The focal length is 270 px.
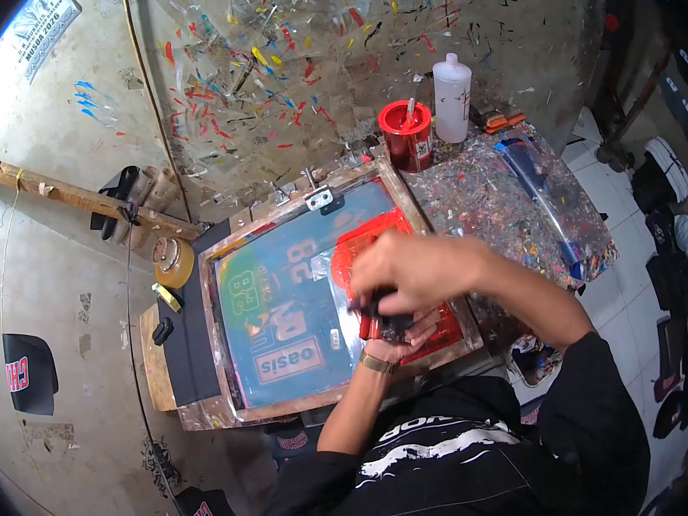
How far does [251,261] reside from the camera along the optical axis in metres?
0.649

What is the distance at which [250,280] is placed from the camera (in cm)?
62.7

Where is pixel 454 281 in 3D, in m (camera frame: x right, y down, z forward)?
(0.099, 0.021, 0.224)

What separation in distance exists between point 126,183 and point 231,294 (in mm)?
406

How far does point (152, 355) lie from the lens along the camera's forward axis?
680 mm

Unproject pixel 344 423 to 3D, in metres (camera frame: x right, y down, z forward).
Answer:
(0.001, 0.250, 0.346)

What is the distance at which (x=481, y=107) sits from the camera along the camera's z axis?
21.33 inches

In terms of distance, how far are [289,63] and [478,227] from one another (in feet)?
1.692

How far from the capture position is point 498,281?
0.736ft

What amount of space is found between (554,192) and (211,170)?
0.852 m

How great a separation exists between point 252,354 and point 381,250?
47.1 centimetres

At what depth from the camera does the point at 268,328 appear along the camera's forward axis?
571 millimetres

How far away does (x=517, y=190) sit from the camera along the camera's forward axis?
502 mm

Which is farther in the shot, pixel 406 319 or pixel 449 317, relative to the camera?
pixel 449 317

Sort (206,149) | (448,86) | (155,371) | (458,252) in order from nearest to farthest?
(458,252), (448,86), (206,149), (155,371)

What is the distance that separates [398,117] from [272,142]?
1.005ft

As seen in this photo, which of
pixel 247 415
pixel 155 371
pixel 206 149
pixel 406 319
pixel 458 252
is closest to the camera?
pixel 458 252

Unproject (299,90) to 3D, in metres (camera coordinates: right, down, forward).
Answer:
(-0.096, -0.362, 0.485)

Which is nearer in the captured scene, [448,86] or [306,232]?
[448,86]

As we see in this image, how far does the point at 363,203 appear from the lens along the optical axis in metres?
0.607

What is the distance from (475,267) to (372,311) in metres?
0.124

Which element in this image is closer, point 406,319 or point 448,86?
point 406,319

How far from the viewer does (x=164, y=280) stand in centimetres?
68.9
